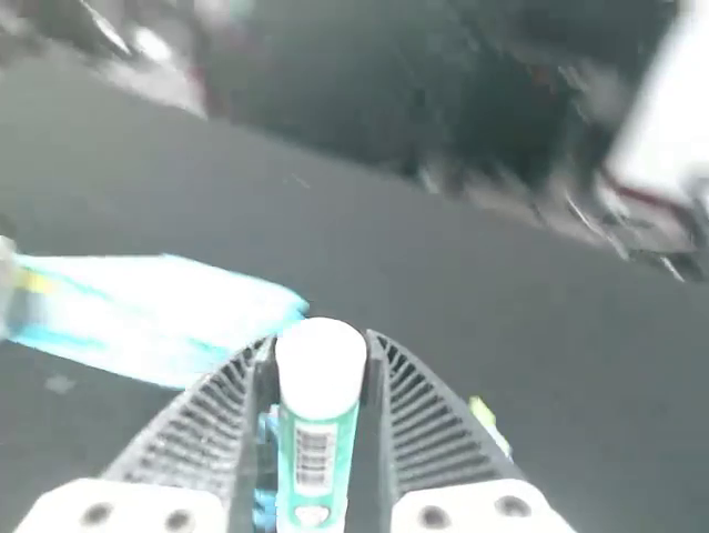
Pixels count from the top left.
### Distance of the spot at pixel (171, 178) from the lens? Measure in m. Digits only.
0.497

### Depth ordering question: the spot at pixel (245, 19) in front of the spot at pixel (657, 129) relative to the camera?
Yes

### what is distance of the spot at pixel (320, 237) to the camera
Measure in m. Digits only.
0.455

